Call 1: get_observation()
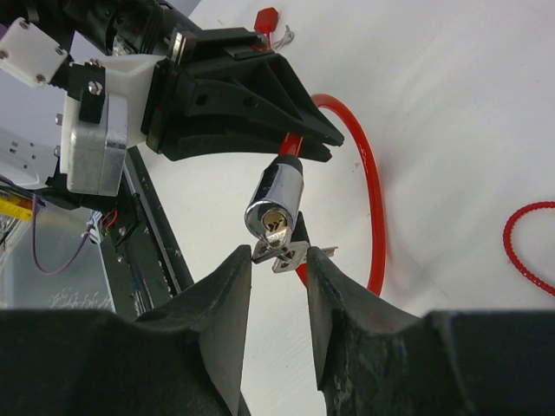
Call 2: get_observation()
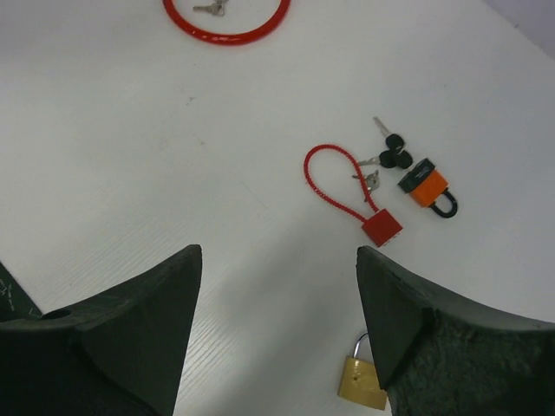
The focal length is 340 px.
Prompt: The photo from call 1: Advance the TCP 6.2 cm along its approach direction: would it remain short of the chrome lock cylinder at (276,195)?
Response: Nope.

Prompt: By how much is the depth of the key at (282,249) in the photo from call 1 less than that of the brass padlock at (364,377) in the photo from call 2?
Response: 17.9 cm.

